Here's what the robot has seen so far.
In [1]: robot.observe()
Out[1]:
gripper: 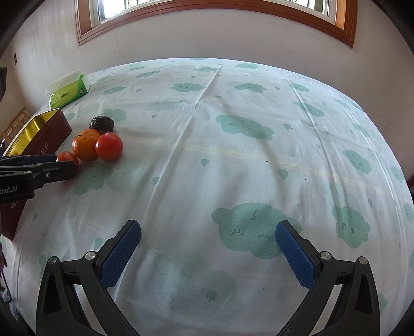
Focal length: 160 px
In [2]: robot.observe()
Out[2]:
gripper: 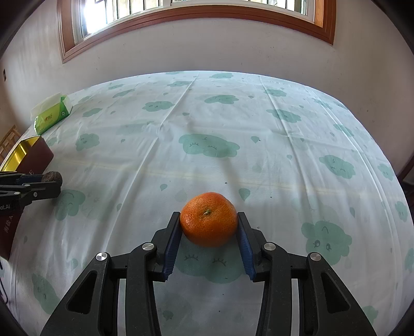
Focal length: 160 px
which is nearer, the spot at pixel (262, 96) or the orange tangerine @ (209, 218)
orange tangerine @ (209, 218)
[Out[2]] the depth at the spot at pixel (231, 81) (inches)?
14.1
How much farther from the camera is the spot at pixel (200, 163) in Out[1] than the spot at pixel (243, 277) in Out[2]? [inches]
2.1
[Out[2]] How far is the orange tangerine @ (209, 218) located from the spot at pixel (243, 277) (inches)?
2.1
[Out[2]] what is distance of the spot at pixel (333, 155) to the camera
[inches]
7.2
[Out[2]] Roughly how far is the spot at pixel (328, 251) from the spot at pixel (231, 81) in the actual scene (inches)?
16.1
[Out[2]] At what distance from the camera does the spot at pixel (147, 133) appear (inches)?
8.2
